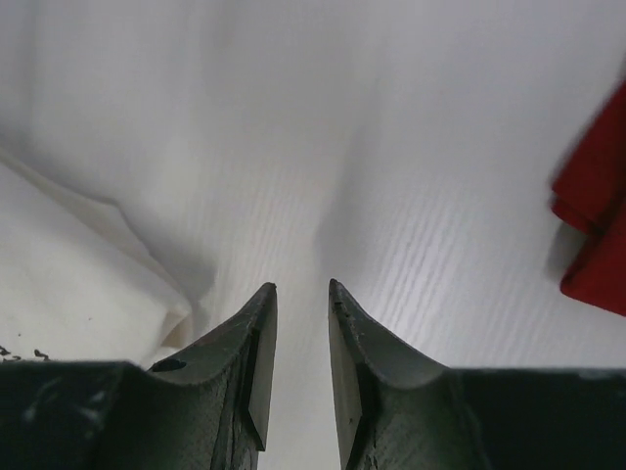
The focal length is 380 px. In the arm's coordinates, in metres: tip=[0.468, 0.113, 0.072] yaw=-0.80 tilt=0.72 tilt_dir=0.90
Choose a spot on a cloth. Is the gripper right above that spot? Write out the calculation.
Cloth: pixel (590, 186)
Going straight down, the gripper lands at: (315, 264)
Offset right in the image ~ 0.120 m
Offset up in the image ~ 0.041 m
Image right, in the arm's axes = (cos(yaw), sin(yaw)) = (cos(-0.80), sin(-0.80)) = (0.697, -0.717)
Image up, in the arm's axes = (-sin(yaw), cos(yaw)) = (0.717, 0.697)
Move = offset right * image right + offset up * image up = 0.120 * (0.697, -0.717) + 0.041 * (0.717, 0.697) = (0.113, -0.057) m
New position = tip + move = (0.468, 0.113) + (0.113, -0.057) = (0.581, 0.056) m
Length of the move = sqrt(0.113**2 + (-0.057)**2) = 0.127 m
Lined up (within 0.02 m)? 0.127 >= 0.02, so no
